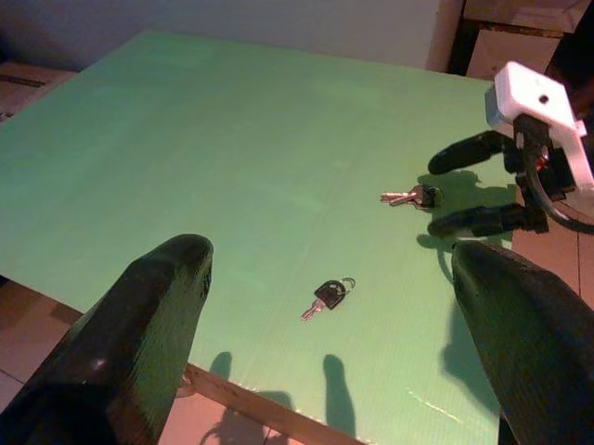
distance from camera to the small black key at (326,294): 30 centimeters
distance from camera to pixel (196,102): 48 centimeters
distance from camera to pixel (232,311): 29 centimeters
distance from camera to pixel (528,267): 8 centimeters
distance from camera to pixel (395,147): 41 centimeters
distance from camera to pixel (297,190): 38 centimeters
